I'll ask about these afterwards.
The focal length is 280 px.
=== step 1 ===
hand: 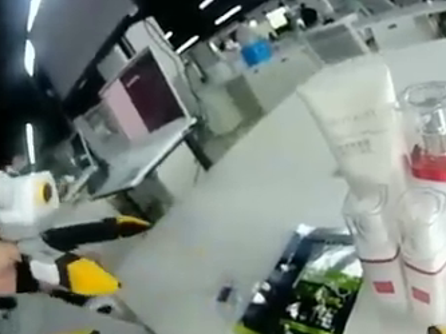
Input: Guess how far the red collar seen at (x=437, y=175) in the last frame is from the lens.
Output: Approximately 12.7 cm
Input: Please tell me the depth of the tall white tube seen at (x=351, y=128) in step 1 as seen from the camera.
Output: Approximately 16.3 cm
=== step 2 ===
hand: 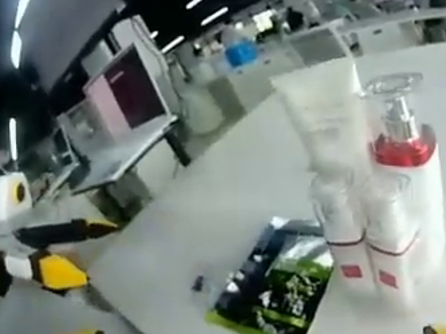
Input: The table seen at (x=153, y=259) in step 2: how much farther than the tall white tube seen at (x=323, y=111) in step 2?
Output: Approximately 27.9 cm
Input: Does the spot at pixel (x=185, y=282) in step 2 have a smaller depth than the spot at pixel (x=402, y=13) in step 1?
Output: Yes
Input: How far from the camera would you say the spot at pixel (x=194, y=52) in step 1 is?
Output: Approximately 489.9 cm
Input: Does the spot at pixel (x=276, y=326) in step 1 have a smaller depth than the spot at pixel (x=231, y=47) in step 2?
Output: Yes
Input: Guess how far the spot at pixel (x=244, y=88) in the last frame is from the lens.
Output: Approximately 305.9 cm
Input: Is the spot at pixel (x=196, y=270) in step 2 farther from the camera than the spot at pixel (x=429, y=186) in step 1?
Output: Yes
